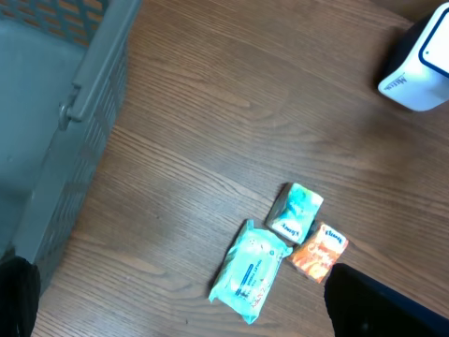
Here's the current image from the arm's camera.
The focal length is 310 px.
Approach-axis distance from fingertips to the grey plastic basket at x=3, y=69, please.
A: 0.594 meters B: 0.371 meters C: 0.231 meters D: 0.952 meters
Answer:
B
To aim at the grey plastic basket at x=3, y=69, where should the TCP go, across and up or down?
A: right 0.250 meters and up 0.012 meters B: left 0.250 meters and up 0.012 meters
Answer:
B
